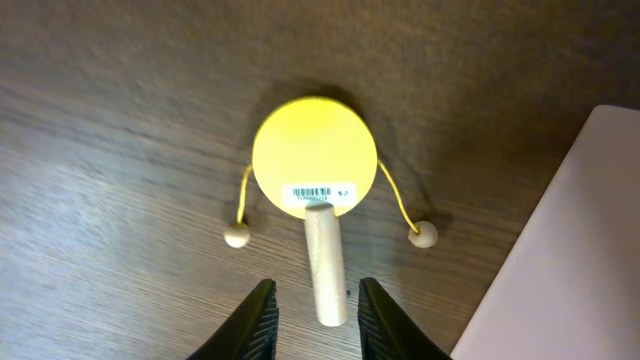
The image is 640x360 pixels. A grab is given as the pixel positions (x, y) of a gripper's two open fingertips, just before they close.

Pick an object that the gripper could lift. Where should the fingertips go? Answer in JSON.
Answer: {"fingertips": [[198, 212], [278, 251]]}

